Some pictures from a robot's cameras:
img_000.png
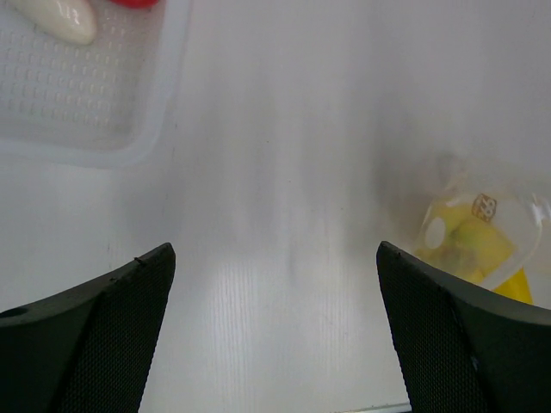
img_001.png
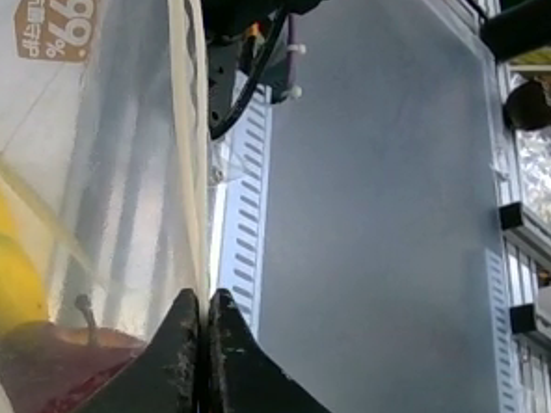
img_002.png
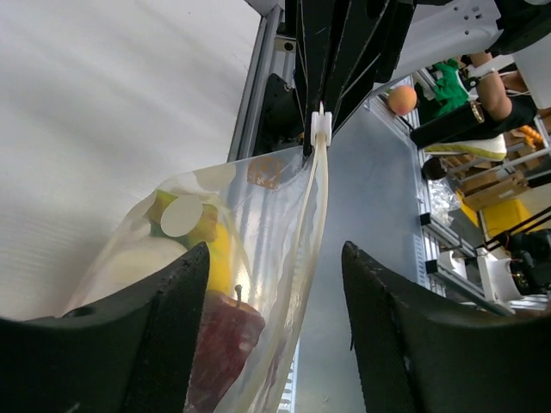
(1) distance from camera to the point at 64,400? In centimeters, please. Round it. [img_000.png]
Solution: 7 cm
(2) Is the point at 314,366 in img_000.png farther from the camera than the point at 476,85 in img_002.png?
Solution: no
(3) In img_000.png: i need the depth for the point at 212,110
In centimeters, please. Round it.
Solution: 37 cm
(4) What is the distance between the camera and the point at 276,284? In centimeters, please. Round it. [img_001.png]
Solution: 50 cm
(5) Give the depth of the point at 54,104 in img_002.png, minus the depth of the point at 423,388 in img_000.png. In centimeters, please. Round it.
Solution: 22 cm
